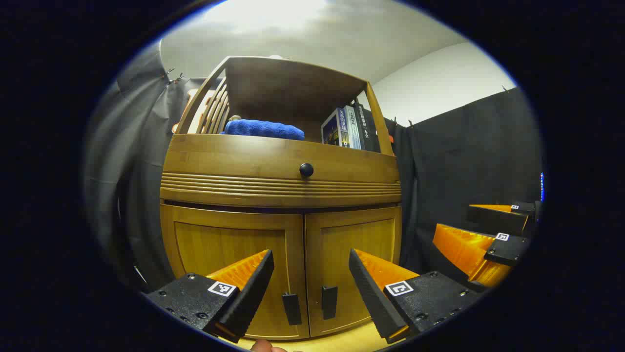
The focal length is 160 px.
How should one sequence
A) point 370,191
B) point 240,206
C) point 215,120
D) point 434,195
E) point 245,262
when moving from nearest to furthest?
1. point 245,262
2. point 240,206
3. point 370,191
4. point 215,120
5. point 434,195

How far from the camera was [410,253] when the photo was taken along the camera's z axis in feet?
2.677

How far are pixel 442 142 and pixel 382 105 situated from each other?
2.987 ft

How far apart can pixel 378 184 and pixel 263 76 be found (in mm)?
577

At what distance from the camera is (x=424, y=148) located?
0.820 metres

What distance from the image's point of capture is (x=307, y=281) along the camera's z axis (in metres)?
0.259

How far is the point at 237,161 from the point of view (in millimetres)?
247

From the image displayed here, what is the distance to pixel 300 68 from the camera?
1.415ft

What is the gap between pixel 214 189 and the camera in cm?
22.0

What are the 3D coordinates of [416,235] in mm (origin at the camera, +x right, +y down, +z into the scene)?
(699, 439, 815)

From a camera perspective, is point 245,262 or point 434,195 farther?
point 434,195

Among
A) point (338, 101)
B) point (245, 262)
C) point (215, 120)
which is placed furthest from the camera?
point (338, 101)

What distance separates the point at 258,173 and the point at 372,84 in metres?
1.902

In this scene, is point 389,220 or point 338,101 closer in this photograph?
point 389,220

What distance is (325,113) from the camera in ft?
2.266

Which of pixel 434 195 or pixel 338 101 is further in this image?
pixel 434 195

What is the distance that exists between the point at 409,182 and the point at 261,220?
0.959m

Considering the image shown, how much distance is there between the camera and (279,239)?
26.4cm

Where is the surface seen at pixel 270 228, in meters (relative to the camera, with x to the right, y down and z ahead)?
(-0.075, 0.101, 0.256)

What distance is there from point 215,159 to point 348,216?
0.284 m

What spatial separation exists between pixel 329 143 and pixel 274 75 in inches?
14.99

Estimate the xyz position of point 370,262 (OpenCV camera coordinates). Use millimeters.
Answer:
(51, 84, 112)

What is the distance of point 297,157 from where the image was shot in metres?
0.289
